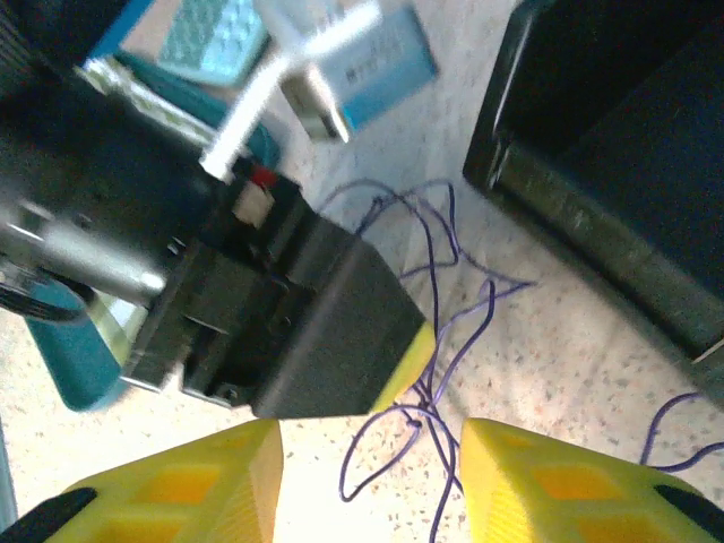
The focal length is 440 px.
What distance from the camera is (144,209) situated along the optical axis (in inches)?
4.69

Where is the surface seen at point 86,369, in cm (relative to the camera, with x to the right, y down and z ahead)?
(-18.8, 6.3, 29.8)

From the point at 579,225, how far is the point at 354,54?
9.1cm

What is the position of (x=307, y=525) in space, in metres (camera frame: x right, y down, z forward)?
(-0.025, 0.112, 0.198)

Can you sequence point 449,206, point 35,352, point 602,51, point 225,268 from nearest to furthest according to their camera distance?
point 225,268, point 602,51, point 449,206, point 35,352

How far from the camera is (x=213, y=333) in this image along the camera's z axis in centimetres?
11.9

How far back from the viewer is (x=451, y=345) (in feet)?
0.635

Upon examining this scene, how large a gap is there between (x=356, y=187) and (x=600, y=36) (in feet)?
0.434

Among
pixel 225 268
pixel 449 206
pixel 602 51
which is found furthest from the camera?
pixel 449 206

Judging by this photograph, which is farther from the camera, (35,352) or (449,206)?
(35,352)

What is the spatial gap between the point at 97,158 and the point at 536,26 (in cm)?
13.3

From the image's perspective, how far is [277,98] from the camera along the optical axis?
12.02 inches

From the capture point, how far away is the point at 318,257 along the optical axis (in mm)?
124

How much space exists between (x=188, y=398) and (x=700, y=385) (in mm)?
240

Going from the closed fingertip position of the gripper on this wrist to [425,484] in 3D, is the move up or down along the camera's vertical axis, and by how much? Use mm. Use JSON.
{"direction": "down", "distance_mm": 51}

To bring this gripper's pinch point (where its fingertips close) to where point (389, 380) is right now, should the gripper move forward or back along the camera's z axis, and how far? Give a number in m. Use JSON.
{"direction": "forward", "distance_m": 0.047}

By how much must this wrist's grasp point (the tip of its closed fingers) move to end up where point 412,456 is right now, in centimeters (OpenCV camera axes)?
(1.9, 4.1, 9.3)

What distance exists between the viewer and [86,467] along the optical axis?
0.278 metres

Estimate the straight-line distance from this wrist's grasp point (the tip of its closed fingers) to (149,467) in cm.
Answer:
4.2

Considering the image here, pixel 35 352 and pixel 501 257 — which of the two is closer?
pixel 501 257

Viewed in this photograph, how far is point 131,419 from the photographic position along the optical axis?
0.271 m

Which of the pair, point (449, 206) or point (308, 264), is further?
point (449, 206)

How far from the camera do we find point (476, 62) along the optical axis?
236 mm

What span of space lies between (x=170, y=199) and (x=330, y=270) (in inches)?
1.91

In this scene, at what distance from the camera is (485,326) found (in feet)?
0.621

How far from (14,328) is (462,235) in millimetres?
381

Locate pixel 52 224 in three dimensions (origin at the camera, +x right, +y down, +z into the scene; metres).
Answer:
(-0.081, -0.013, 0.114)
